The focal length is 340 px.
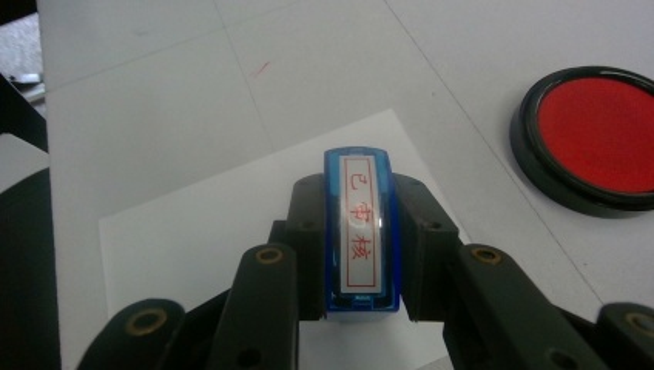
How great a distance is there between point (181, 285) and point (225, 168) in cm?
5.5

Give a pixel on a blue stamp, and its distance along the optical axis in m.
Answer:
(363, 232), 0.089 m

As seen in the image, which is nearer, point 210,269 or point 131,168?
point 210,269

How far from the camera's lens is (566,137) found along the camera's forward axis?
13.8 cm

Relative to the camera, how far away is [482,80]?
0.17 metres

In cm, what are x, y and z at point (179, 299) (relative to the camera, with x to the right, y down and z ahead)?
(-6.0, 4.7, 13.7)

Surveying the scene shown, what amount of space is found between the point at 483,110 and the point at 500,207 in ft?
0.16

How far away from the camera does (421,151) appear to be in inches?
6.07

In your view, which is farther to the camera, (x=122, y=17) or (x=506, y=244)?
(x=122, y=17)

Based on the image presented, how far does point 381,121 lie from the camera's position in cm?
16.2

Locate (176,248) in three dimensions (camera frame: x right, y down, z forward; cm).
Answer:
(-6.5, 2.8, 14.6)

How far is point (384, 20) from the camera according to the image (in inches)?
7.42

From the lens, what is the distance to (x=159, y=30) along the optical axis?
0.20m

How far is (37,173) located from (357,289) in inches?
9.34

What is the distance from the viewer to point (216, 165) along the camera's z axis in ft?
0.53

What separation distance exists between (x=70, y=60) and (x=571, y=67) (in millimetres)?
275

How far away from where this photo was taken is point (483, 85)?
6.54 inches

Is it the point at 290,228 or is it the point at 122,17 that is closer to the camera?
the point at 290,228
